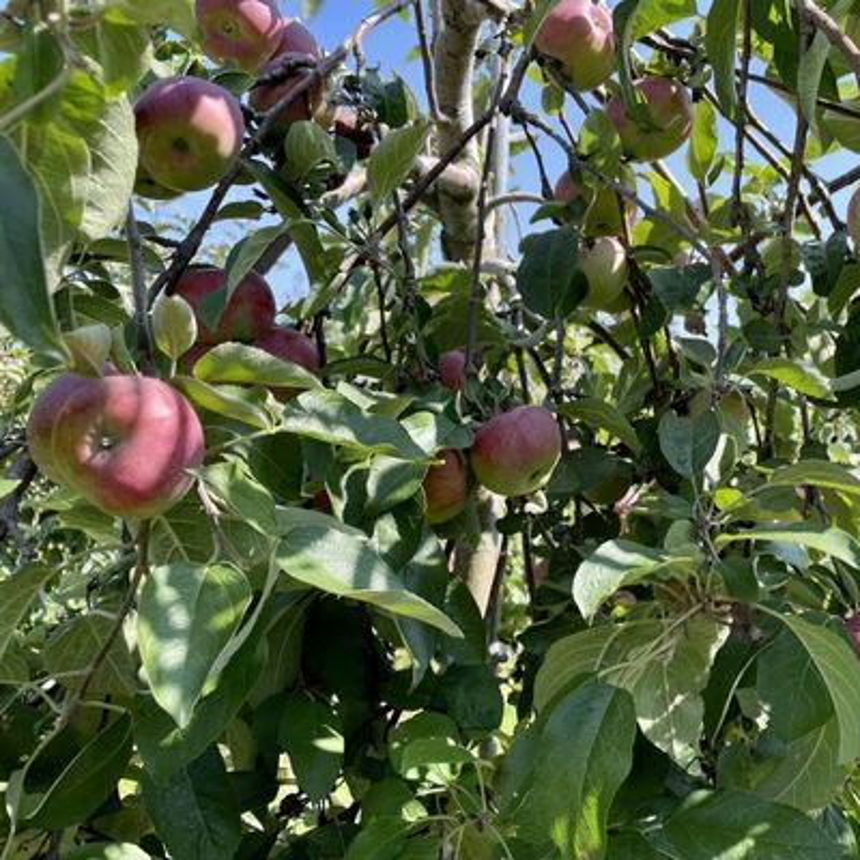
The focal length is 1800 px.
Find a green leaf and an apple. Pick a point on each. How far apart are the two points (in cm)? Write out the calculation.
Green leaf: pixel (353, 572), depth ≈ 75.4 cm
Apple: pixel (117, 441), depth ≈ 77.2 cm
Gap in the image plane ≈ 11.7 cm
Depth gap = 77.2 − 75.4 = 1.8 cm
Straight-line distance = √(gap in the image plane² + depth gap²) = √(11.7² + 1.8²) = 11.8 cm
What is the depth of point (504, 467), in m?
1.024
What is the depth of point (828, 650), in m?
0.842
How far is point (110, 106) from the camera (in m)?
0.739
